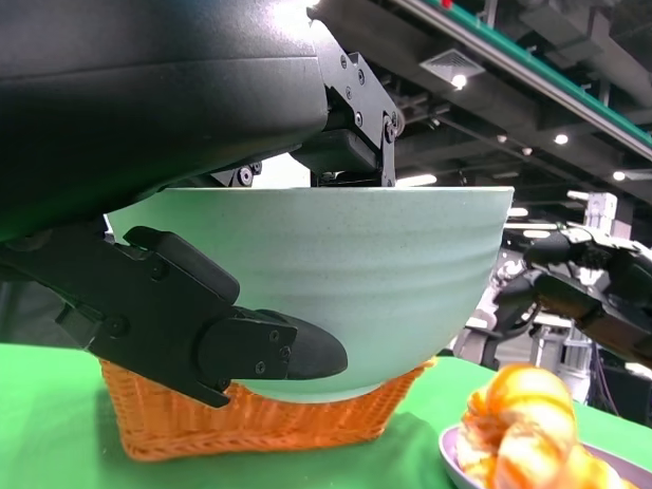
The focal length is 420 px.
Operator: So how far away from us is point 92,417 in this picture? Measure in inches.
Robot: about 13.0 in
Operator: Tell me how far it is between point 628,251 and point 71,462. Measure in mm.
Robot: about 444 mm
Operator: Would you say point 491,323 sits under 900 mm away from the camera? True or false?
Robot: false
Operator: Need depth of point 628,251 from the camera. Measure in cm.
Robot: about 33.5 cm
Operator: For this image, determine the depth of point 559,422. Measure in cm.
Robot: about 29.5 cm
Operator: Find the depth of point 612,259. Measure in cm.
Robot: about 34.3 cm
